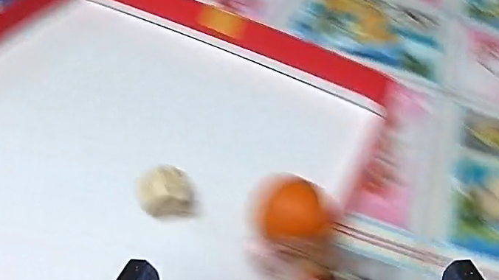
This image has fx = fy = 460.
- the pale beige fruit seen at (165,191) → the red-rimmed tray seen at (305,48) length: 14 cm
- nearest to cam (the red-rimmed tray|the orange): the orange
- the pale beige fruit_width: 3 cm
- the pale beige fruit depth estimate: 20 cm
